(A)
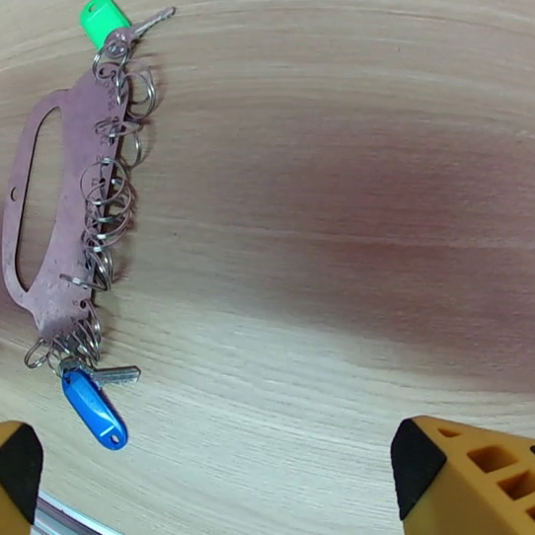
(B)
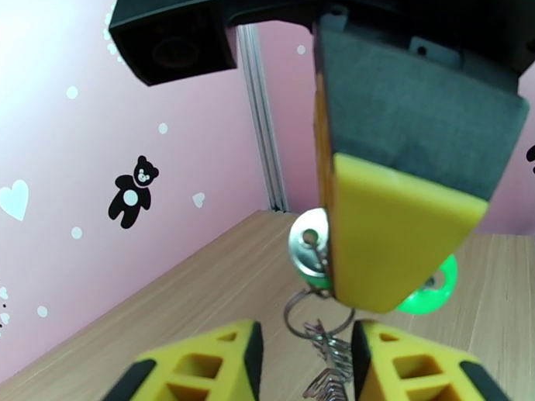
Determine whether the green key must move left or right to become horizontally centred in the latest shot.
left
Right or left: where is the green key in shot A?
left
